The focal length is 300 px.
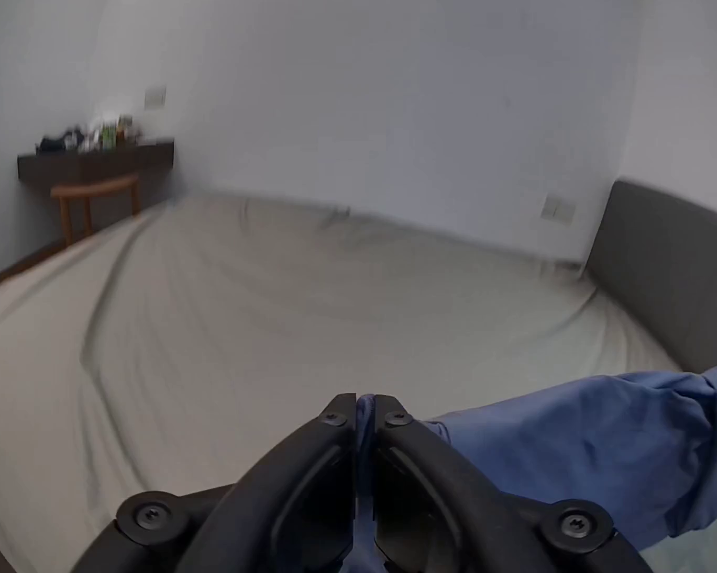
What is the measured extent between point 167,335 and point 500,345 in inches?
28.02

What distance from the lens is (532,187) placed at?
45.84 inches

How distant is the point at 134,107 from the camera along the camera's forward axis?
4.069ft

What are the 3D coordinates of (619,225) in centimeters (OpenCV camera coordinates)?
(116.4, -25.0, 97.4)

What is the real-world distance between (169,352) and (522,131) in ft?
4.78

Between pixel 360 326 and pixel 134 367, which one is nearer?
pixel 134 367

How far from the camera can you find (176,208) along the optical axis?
1.09 metres

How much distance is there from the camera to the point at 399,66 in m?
1.02

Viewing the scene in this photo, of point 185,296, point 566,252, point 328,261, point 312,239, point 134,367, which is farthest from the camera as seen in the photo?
point 566,252

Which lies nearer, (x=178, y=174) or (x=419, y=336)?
(x=419, y=336)

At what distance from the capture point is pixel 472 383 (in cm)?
52.6

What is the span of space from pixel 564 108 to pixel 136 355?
5.565 feet

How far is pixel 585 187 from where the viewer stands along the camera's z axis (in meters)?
1.10

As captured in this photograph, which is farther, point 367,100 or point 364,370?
point 367,100

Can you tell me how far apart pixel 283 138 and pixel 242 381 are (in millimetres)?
1169

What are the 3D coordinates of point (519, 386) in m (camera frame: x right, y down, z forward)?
(0.321, 0.208, 0.524)

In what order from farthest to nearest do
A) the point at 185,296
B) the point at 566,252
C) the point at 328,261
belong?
the point at 566,252, the point at 328,261, the point at 185,296

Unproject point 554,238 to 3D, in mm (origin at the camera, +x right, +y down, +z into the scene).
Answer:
(967, -224, 1248)

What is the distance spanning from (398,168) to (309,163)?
410 millimetres

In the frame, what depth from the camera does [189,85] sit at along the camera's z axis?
116.1 centimetres

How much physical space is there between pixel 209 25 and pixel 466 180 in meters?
1.53

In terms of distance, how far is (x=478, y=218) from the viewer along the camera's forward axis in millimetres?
1279

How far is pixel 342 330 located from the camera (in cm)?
61.2
